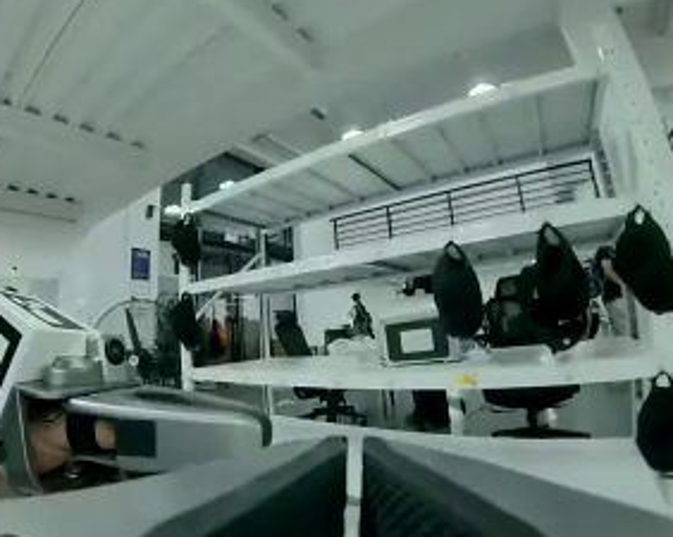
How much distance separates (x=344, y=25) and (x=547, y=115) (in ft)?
4.42

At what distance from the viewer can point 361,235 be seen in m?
7.08

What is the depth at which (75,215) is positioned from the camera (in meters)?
3.77

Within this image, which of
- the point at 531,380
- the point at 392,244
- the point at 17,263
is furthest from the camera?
the point at 17,263

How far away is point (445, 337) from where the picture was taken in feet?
4.00

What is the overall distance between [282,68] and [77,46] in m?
1.26

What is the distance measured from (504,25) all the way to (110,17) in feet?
6.74

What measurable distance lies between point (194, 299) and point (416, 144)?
4.110 feet

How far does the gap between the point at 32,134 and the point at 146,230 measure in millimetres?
2525

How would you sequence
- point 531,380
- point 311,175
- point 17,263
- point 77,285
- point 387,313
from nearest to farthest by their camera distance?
point 531,380 → point 387,313 → point 311,175 → point 17,263 → point 77,285

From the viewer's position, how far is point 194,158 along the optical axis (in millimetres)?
2774

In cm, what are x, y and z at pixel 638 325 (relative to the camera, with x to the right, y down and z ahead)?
(117.8, 22.8, 114.5)

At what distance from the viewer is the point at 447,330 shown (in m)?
1.02

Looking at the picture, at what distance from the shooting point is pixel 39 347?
6.81 inches

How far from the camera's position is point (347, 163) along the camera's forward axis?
4.734ft

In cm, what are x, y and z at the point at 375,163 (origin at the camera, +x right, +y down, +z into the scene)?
(16.5, -44.5, 148.2)

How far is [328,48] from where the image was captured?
202.1 centimetres

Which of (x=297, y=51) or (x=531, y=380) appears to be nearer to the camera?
(x=531, y=380)

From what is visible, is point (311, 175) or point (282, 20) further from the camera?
point (282, 20)

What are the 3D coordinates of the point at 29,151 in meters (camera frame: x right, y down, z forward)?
(-2.673, -1.006, 2.528)

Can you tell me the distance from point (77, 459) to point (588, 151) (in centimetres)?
178.5

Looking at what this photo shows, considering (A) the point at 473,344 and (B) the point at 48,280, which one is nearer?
(A) the point at 473,344

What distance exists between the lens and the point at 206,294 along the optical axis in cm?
171.8
